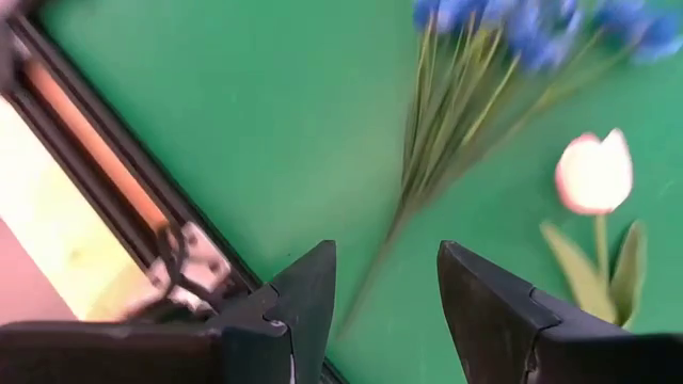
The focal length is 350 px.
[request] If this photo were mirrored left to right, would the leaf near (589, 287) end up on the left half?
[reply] Yes
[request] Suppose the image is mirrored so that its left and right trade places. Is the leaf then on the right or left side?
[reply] Left
